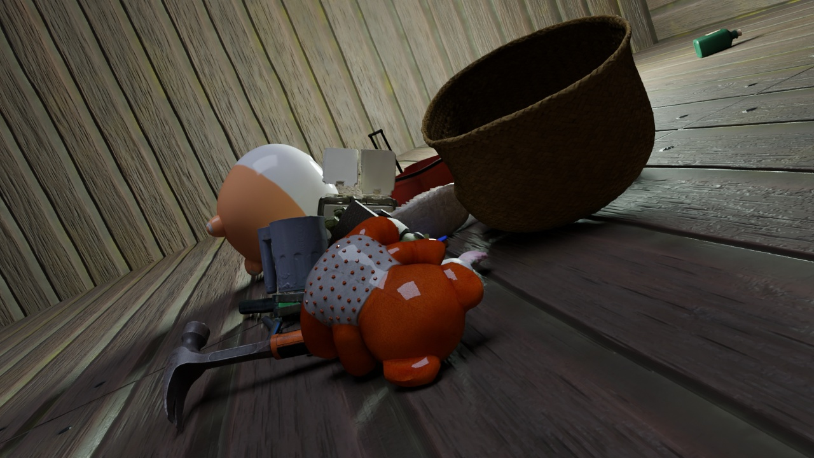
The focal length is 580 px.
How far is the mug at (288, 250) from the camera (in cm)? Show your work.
Edge pixels: (293, 217), (293, 291)
Physical size ≈ 11.1 cm
Size in pixels = 291 - 217 = 74 px
Distance = focal length * physical size / size in pixels = 580 * 11.1 / 74 = 87.0 cm
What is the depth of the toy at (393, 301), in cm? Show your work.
Edge pixels: (309, 274), (463, 331)
Physical size ≈ 16.2 cm
Size in pixels = sqrt((463 - 309)^2 + (331 - 274)^2) = 164 px
Distance = focal length * physical size / size in pixels = 580 * 16.2 / 164 = 57.3 cm
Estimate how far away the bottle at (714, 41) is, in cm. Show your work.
Edge pixels: (694, 50), (741, 32)
Physical size ≈ 15.8 cm
Size in pixels = sqrt((741 - 694)^2 + (50 - 32)^2) = 50 px
Distance = focal length * physical size / size in pixels = 580 * 15.8 / 50 = 183.3 cm
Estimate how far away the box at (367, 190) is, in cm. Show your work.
Edge pixels: (329, 148), (329, 245)
Physical size ≈ 17.3 cm
Size in pixels = 245 - 148 = 97 px
Distance = focal length * physical size / size in pixels = 580 * 17.3 / 97 = 103.4 cm
